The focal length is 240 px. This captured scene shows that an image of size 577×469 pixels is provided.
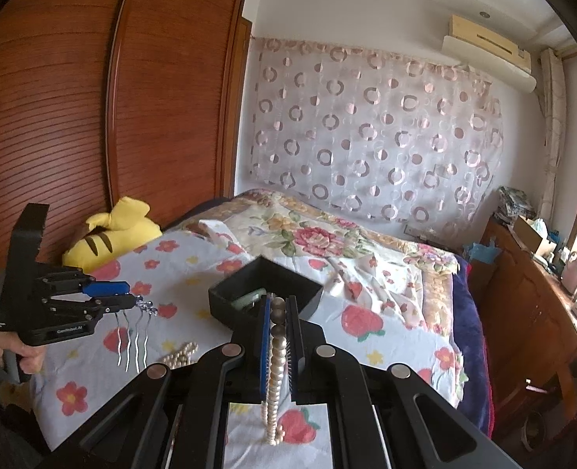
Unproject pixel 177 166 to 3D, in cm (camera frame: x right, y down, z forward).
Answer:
(-54.5, -34.3, 107.2)

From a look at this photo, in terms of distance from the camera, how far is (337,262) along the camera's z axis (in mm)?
1000

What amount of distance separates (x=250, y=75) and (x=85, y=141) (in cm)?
185.8

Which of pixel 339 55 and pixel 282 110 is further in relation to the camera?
pixel 282 110

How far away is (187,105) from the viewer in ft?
3.195

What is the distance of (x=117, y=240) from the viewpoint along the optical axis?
64.5cm

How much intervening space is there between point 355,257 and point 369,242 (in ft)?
0.660

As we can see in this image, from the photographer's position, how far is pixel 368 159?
1891 mm

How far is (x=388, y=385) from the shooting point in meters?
0.061

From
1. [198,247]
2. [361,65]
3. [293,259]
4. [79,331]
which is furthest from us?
[361,65]

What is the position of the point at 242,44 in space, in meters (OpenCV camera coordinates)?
(-0.404, -1.787, 1.714)

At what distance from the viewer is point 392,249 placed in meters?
1.224

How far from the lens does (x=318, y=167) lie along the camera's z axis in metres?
2.102

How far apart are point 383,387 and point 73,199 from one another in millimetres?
1016

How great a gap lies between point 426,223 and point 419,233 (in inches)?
4.41

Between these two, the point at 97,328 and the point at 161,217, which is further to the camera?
the point at 161,217

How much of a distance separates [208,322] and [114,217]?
0.565 meters

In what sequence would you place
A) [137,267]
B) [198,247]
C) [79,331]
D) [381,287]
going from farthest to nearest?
[381,287] > [198,247] > [137,267] > [79,331]

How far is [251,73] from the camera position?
1.951 meters

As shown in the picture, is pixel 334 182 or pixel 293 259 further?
pixel 334 182

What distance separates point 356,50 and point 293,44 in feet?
1.893

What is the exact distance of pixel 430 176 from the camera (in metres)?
1.709

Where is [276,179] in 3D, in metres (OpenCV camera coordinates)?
(-0.118, -0.536, 2.312)
